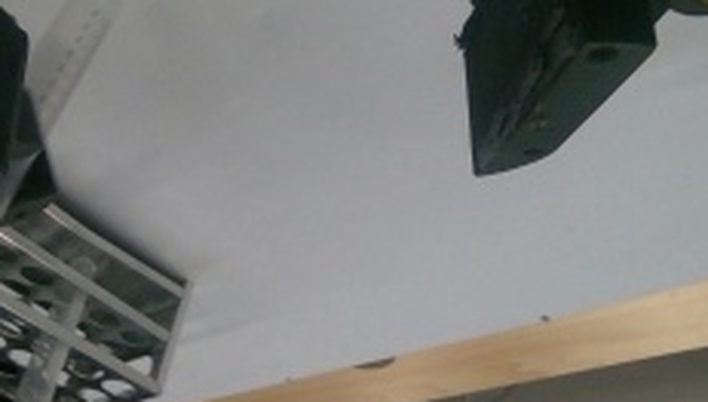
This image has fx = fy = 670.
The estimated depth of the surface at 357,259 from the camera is 377 mm.
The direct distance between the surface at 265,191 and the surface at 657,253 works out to 199 mm.
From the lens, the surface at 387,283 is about 392 mm away.
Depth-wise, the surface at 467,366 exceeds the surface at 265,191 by 157 mm.
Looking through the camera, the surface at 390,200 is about 336 mm away.
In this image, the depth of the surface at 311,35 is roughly 263 mm.
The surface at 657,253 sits 344 mm from the camera.
